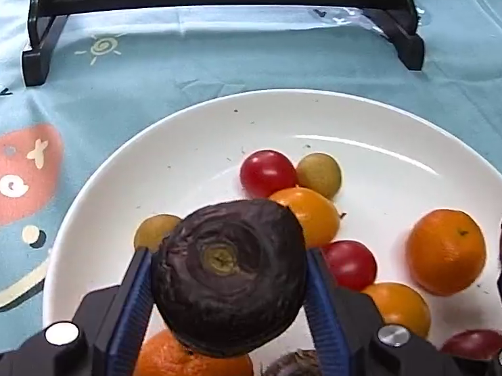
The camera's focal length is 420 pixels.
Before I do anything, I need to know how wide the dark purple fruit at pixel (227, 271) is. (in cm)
Maybe 4.2 cm.
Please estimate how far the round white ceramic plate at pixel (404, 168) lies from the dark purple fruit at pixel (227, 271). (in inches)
roughly 7.0 in
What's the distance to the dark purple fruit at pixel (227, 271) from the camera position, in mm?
Depth: 106 mm.
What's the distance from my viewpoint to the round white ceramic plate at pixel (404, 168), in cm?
Looks like 24.3 cm.
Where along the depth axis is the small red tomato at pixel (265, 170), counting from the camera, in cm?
I'd say 21.8 cm.
